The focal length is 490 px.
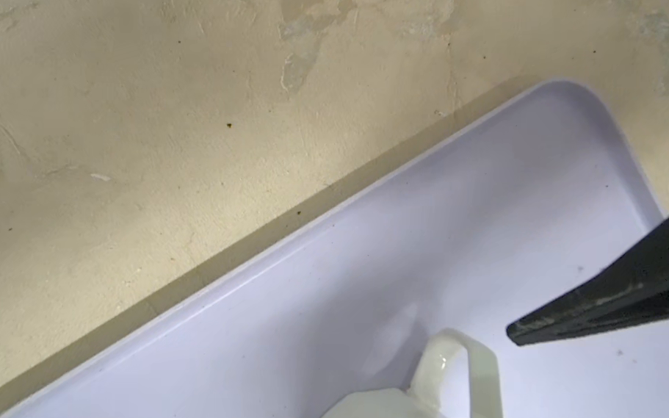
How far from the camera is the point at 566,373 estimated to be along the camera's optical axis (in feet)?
0.926

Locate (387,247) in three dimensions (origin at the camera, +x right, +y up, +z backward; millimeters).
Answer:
(27, -20, -268)

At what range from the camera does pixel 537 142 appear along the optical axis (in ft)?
0.983

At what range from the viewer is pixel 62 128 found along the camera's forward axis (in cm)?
23.8

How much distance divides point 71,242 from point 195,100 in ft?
0.299

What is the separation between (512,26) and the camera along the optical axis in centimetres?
31.0

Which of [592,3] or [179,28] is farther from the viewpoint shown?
[592,3]

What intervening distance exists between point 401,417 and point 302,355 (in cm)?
6.1

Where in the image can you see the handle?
(487, 402)

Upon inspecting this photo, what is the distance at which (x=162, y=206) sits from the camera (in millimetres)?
244

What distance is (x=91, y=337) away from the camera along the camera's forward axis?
22.8cm

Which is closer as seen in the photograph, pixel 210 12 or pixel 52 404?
pixel 52 404

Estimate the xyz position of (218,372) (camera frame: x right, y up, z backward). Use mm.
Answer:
(-59, -76, -238)

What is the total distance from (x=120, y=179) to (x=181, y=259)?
4.8 cm

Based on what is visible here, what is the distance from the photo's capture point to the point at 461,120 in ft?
0.961

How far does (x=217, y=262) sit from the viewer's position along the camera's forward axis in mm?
247

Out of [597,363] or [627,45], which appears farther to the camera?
[627,45]

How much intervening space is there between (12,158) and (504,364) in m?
0.272
